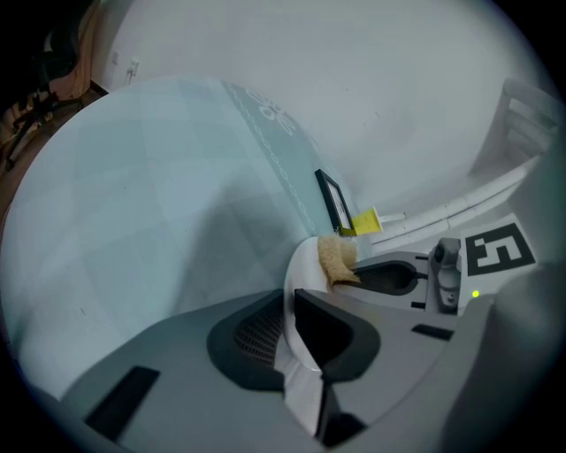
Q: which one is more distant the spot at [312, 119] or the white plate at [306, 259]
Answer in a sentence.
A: Out of the spot at [312, 119] and the white plate at [306, 259], the one further from the camera is the spot at [312, 119].
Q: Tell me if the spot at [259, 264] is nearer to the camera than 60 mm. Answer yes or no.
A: No
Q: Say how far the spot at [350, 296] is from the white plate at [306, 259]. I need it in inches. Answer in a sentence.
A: The distance from the spot at [350, 296] to the white plate at [306, 259] is 2.5 in.
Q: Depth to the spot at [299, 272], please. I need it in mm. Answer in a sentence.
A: The spot at [299, 272] is at a depth of 130 mm.
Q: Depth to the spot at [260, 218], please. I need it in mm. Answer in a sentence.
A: From where the picture was taken, the spot at [260, 218] is about 123 mm away.
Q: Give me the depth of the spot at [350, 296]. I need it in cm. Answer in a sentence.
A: Seen from the camera, the spot at [350, 296] lies at a depth of 12.7 cm.
